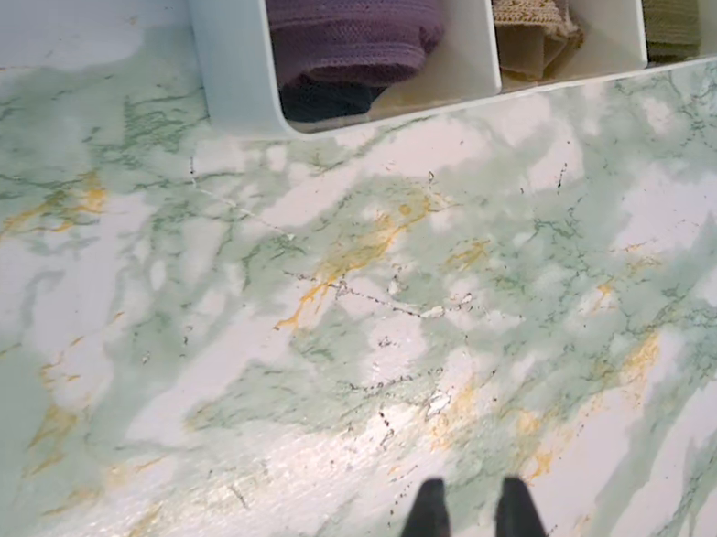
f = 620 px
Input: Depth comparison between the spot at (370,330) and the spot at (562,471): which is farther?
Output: the spot at (562,471)
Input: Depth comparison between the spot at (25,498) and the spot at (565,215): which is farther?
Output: the spot at (565,215)
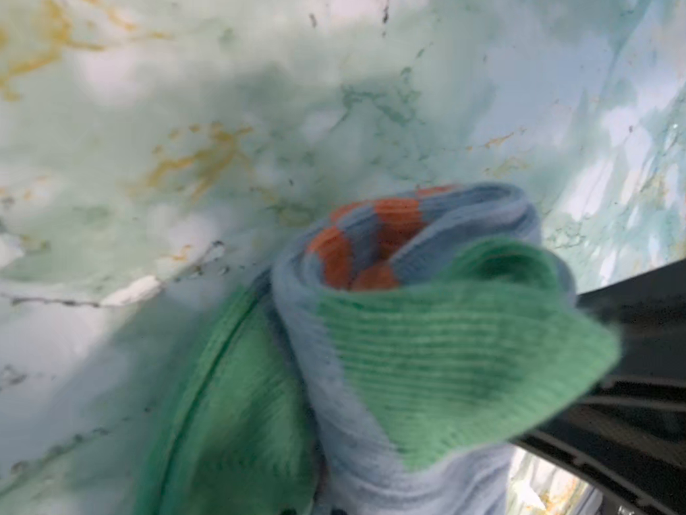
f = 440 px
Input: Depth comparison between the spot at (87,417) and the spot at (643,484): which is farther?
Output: the spot at (643,484)
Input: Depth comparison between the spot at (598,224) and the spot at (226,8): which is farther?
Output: the spot at (598,224)
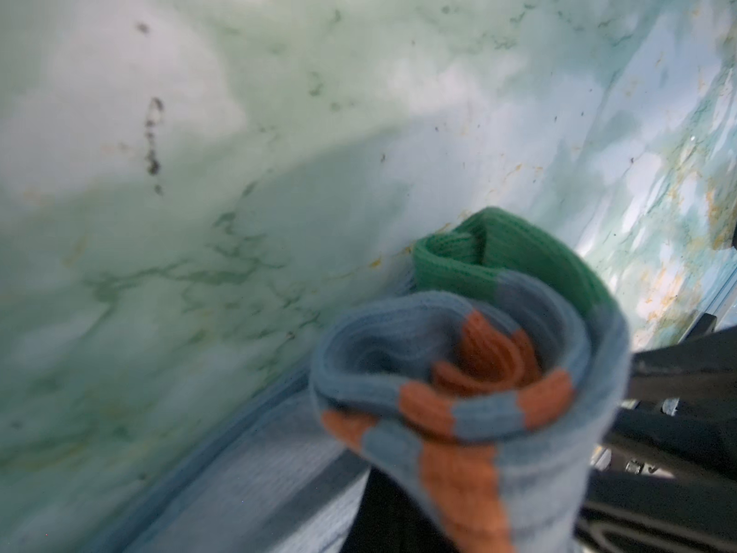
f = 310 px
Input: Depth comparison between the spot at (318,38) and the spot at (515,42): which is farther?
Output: the spot at (515,42)
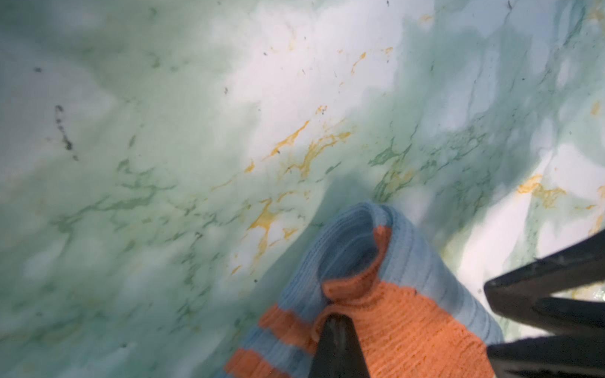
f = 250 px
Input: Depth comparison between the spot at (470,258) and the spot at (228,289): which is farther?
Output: the spot at (470,258)
